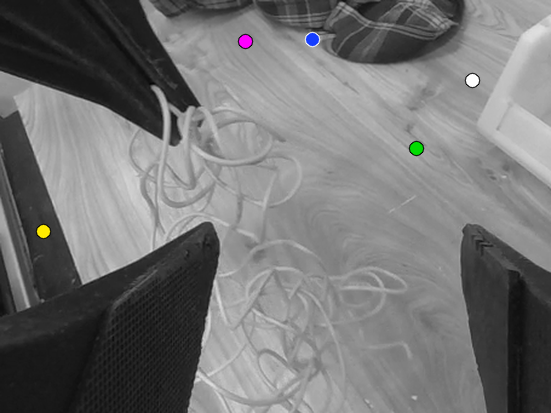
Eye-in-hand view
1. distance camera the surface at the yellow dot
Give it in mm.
Approximately 474 millimeters
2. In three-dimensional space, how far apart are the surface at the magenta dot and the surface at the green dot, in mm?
Approximately 221 millimeters
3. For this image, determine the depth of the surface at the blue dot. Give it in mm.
Approximately 466 millimeters
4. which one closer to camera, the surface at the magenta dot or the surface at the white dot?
The surface at the white dot
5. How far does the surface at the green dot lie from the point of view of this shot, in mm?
Approximately 362 millimeters
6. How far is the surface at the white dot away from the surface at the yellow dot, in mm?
Approximately 374 millimeters
